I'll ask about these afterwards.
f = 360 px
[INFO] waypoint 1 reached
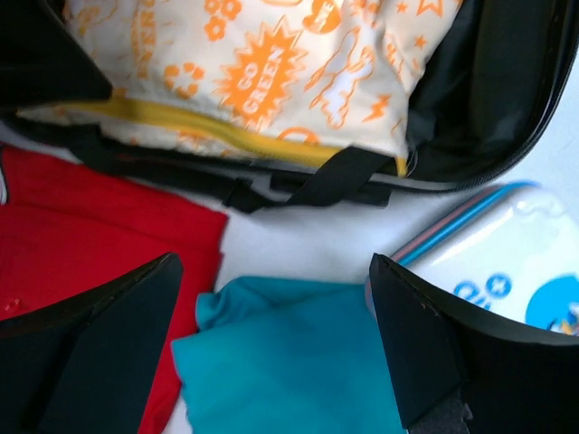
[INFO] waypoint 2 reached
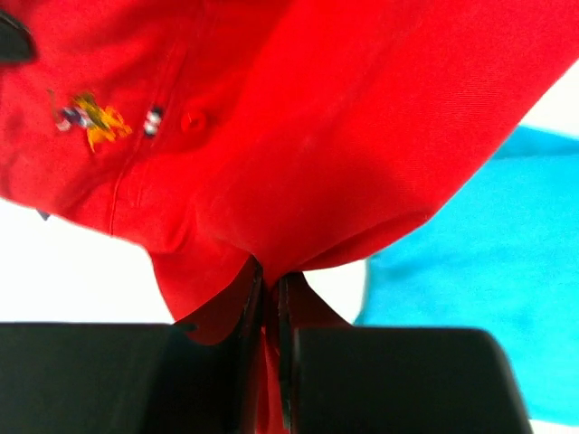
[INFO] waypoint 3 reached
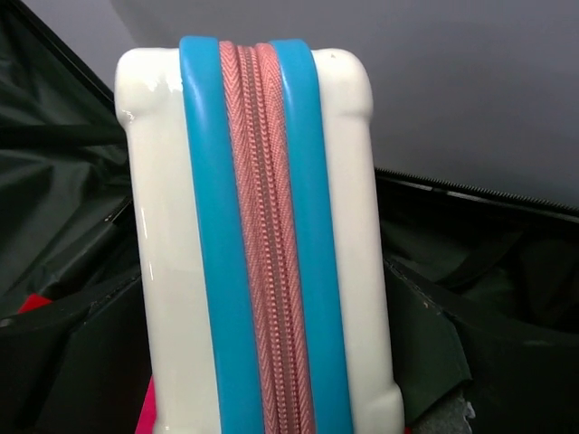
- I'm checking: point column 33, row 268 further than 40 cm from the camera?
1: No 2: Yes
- 1
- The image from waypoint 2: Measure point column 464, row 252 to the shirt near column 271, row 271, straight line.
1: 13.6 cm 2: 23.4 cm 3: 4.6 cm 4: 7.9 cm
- 2
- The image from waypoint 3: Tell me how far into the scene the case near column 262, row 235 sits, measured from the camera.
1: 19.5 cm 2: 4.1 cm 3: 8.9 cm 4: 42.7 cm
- 3
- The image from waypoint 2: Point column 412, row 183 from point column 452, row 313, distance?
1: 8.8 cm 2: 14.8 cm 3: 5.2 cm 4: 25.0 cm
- 4
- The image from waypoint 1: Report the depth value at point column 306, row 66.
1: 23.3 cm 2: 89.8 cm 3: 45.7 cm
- 1
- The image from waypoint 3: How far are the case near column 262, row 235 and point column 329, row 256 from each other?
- 1.8 cm
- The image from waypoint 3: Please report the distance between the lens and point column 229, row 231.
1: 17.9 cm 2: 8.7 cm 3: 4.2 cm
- 2
